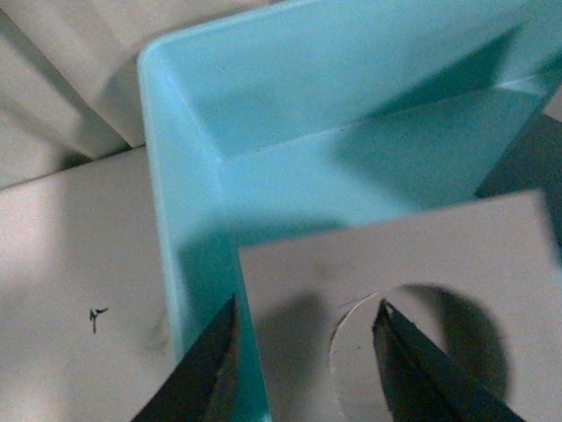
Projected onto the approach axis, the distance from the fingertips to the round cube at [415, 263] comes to 3.1 cm.
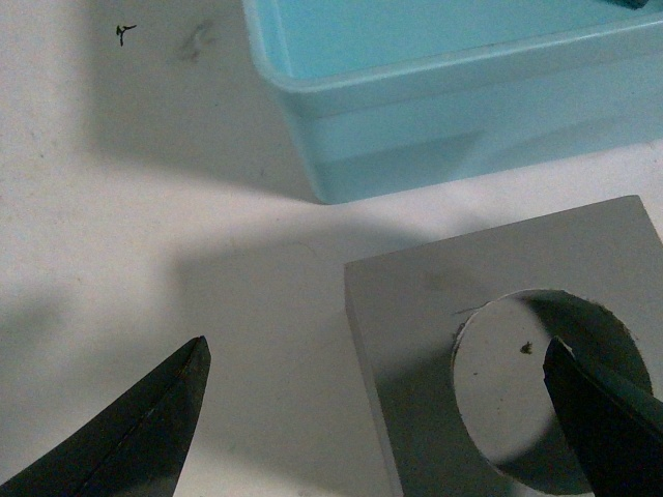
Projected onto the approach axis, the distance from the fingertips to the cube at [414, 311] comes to 1.2 cm.
